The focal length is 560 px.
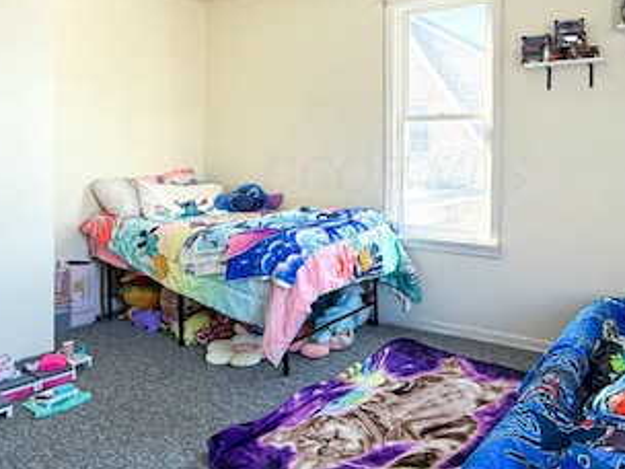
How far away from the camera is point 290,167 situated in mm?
4508

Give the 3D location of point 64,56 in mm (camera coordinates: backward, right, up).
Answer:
(-4122, -1691, 1271)

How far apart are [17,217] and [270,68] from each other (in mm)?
2125

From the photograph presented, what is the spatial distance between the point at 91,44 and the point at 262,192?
5.35 feet

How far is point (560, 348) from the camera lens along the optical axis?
2.36 metres

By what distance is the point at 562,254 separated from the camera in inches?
127

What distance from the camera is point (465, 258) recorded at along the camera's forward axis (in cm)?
365

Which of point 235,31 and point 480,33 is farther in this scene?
point 235,31

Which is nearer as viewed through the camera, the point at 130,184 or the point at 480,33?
the point at 480,33

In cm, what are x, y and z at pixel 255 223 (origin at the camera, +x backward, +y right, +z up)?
(-356, -32, 9)

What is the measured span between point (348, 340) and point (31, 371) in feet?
5.63

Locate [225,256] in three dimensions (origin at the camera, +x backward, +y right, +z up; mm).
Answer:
(-3345, -465, -101)

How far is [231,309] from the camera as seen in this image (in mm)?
3304

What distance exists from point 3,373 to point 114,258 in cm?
120

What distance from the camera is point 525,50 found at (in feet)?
10.3

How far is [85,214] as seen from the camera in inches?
174

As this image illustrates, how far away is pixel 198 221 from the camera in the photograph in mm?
3915

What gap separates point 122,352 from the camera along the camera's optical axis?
146 inches

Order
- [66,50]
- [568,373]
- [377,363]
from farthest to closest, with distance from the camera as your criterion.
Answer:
[66,50], [377,363], [568,373]

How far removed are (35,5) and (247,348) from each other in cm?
226

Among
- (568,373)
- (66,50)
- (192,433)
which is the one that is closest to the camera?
(568,373)

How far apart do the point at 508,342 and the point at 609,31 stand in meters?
1.97

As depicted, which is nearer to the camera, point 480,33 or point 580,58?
point 580,58
